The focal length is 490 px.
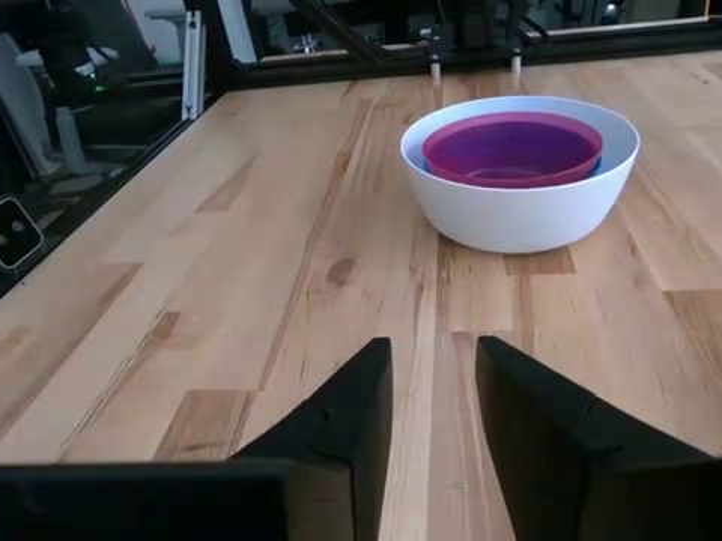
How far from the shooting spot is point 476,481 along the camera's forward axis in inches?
8.08

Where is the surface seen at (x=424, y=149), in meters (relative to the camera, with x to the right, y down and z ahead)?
(0.046, -0.087, 0.347)

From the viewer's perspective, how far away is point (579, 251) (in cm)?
31.7

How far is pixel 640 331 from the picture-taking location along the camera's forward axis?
25.6cm

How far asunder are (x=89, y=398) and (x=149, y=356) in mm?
37

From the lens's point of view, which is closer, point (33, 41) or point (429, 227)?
point (429, 227)

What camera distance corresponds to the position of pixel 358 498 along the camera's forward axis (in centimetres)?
6.1

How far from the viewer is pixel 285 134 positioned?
0.56m

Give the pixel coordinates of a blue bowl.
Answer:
(424, 167)

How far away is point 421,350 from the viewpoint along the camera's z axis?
10.61 inches

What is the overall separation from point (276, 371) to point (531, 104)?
0.934ft

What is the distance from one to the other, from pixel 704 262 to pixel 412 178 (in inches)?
7.55

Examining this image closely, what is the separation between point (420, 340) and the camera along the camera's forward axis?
0.905ft

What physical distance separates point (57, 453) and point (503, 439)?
0.25 metres

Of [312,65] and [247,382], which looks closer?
[247,382]

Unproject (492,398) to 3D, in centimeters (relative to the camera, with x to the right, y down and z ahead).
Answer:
(2.5, 2.4, 9.0)

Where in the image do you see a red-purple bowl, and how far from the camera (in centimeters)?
(512, 151), 37.6 centimeters

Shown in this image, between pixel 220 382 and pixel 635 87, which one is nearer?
pixel 220 382

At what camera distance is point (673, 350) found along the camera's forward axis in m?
0.24
